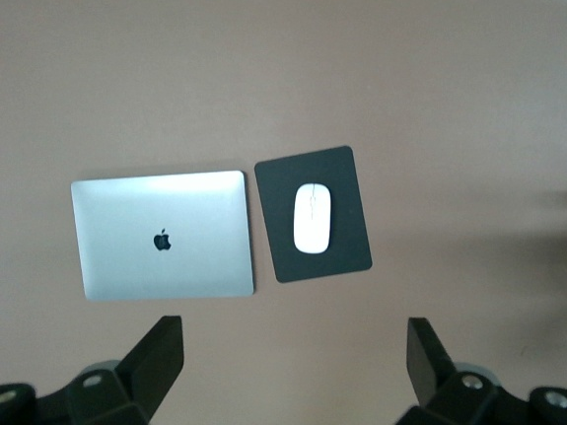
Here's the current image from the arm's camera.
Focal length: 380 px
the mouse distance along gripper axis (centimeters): 45
